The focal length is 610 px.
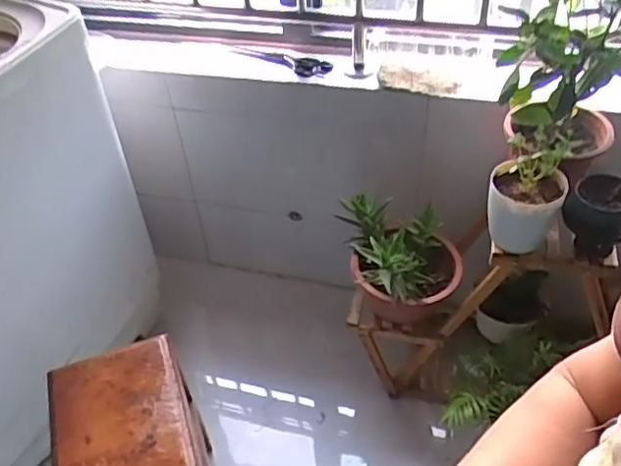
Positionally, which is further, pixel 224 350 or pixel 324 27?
pixel 224 350

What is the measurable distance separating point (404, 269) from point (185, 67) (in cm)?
113.5

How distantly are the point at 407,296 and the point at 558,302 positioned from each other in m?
0.53

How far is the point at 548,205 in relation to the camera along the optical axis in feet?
3.51

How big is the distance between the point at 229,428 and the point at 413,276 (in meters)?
1.44

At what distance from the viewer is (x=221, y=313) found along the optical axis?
1.83 meters

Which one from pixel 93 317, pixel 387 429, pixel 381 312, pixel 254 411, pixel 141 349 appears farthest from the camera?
pixel 254 411

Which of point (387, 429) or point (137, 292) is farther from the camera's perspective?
point (387, 429)

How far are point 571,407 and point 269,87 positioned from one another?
47.10 inches

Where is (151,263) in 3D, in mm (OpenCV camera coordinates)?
(-406, 79, 1563)

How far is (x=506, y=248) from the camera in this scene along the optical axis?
3.694 ft

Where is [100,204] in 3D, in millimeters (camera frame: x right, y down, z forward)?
(-462, -62, 1342)

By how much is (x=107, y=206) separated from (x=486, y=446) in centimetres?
117.1

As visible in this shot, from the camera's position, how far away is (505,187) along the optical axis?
113.8cm

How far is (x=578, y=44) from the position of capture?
3.501ft

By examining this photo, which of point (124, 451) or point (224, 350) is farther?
point (224, 350)

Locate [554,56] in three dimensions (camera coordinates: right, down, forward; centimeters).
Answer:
(44.0, -31.8, 112.0)

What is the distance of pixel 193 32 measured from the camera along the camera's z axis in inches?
72.74

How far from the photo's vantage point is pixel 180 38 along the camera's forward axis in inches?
72.59

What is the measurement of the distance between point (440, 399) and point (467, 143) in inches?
25.33

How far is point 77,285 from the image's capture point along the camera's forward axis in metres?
1.43

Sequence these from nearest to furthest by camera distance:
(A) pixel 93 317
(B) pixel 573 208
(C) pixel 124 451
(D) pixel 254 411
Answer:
(C) pixel 124 451 → (B) pixel 573 208 → (A) pixel 93 317 → (D) pixel 254 411

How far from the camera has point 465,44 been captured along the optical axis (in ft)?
4.83
